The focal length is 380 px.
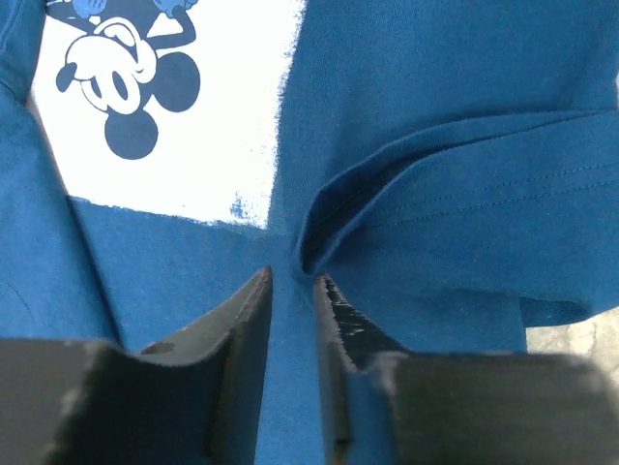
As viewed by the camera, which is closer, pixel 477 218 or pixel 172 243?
pixel 477 218

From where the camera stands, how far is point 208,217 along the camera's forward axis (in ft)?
0.596

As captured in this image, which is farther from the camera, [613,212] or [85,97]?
[85,97]

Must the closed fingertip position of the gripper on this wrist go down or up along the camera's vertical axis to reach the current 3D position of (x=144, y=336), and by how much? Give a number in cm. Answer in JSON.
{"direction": "down", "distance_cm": 3.6}

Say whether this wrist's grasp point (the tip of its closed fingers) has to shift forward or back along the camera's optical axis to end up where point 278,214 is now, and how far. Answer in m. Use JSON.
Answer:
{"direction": "forward", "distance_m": 0.025}

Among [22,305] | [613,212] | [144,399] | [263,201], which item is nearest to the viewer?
[144,399]

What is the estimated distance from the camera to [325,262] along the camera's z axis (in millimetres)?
163

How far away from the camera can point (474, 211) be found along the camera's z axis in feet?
0.463

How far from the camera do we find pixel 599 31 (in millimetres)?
137

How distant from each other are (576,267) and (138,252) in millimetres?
190

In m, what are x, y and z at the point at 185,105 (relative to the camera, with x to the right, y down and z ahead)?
(-0.057, -0.060, 0.175)

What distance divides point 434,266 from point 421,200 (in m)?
0.026

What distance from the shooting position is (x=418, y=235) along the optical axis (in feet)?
0.491

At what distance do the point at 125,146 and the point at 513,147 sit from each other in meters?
0.172

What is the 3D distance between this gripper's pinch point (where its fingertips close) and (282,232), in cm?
3.3

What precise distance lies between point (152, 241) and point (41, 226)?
0.057 meters

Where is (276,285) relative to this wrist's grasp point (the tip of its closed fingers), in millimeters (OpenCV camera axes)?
(-9, 6, 30)

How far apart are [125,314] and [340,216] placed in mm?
128

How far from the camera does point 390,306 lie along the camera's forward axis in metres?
0.165

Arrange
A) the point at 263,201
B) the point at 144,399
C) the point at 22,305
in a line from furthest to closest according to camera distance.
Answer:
the point at 22,305 > the point at 263,201 > the point at 144,399

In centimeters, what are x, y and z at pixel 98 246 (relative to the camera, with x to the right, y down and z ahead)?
(-11.0, 0.6, 19.6)

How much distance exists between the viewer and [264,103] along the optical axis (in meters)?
0.168

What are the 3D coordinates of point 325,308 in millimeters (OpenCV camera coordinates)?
(5, 20, 105)

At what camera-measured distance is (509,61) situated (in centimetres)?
14.5

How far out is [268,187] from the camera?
0.568ft

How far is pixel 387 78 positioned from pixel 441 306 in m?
0.097
